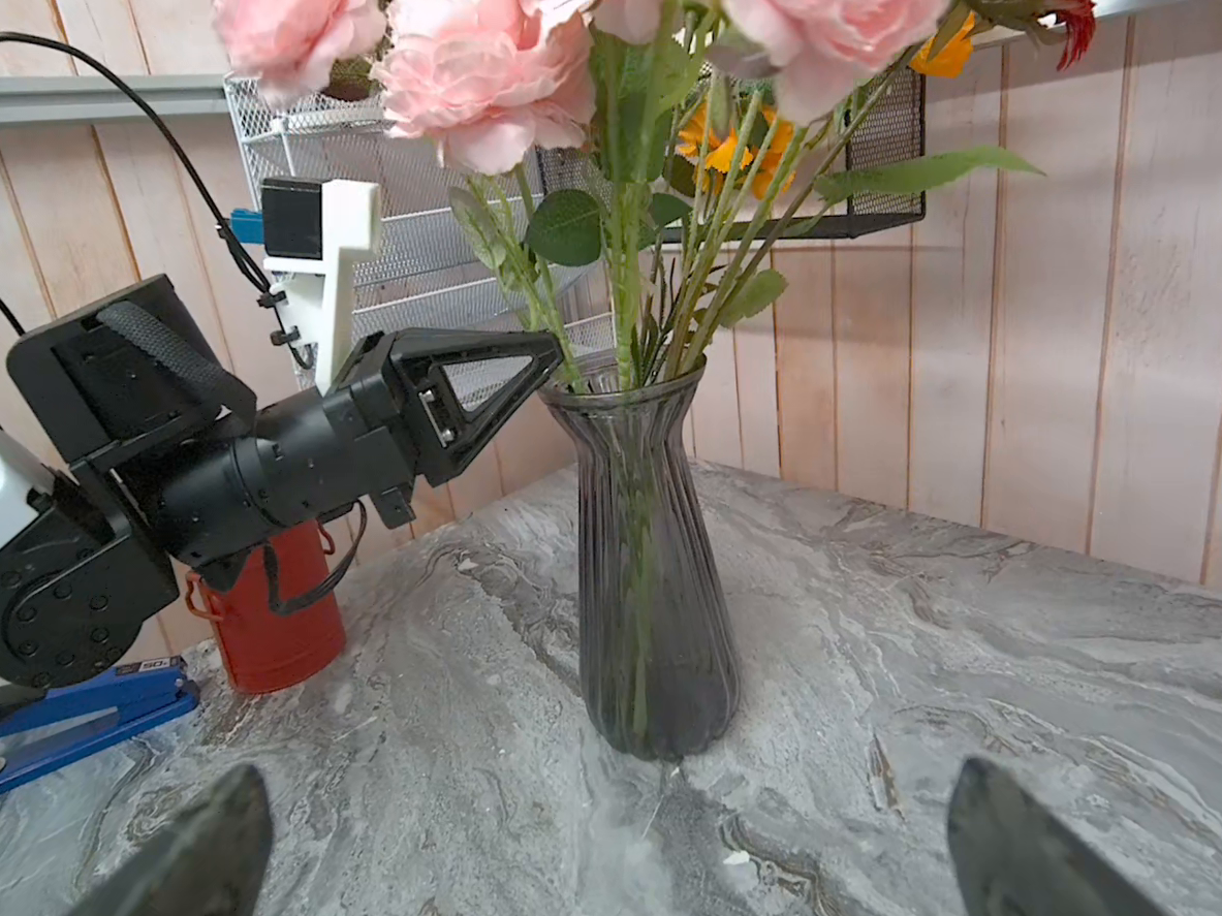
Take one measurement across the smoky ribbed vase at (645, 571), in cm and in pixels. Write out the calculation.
True size ≈ 20.5 cm
Edge pixels: (623, 392), (668, 758)
Size in pixels = √((668 − 623)² + (758 − 392)²) = 369 px
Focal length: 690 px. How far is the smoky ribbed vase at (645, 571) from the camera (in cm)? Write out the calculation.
Depth = focal length × true size / size in pixels = 690 × 20.5 / 369 = 38.3 cm
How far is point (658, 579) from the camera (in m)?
0.387
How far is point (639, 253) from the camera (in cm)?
30.8
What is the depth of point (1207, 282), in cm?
45.7
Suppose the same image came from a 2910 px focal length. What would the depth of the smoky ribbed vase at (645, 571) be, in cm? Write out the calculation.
Depth = focal length × true size / size in pixels = 2910 × 20.5 / 369 = 161.7 cm
